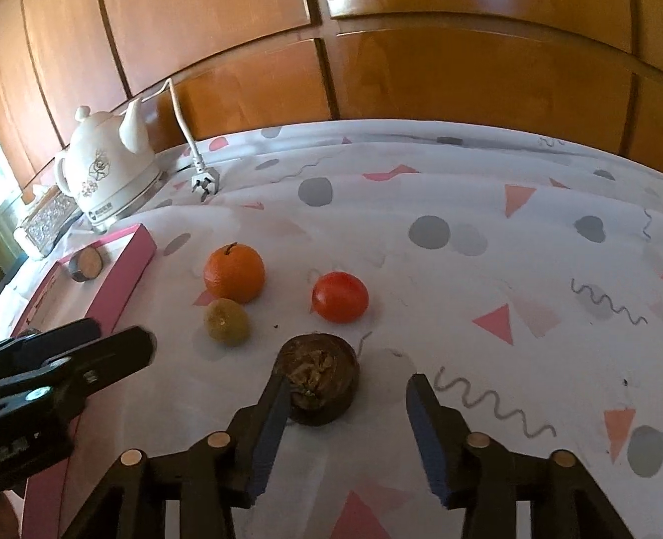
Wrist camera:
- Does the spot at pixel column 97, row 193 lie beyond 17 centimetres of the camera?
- yes
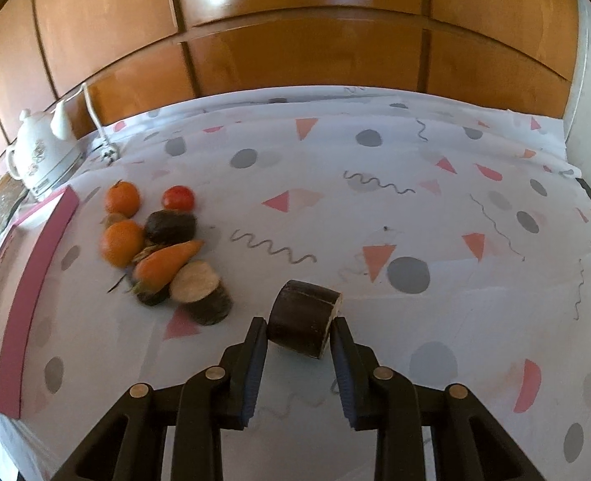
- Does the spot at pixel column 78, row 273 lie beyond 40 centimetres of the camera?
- no
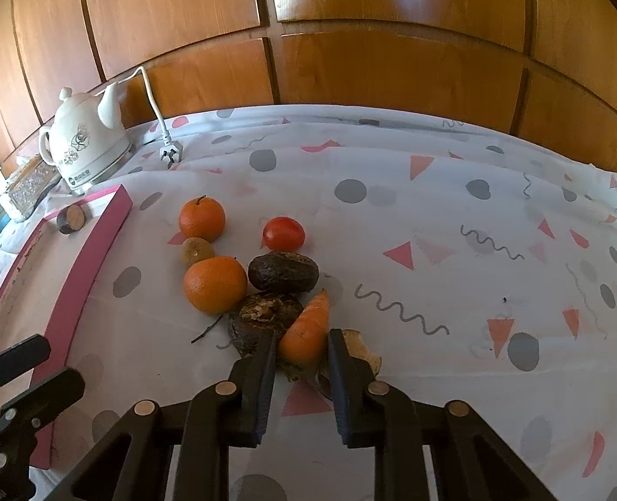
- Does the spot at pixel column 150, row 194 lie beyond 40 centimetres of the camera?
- no
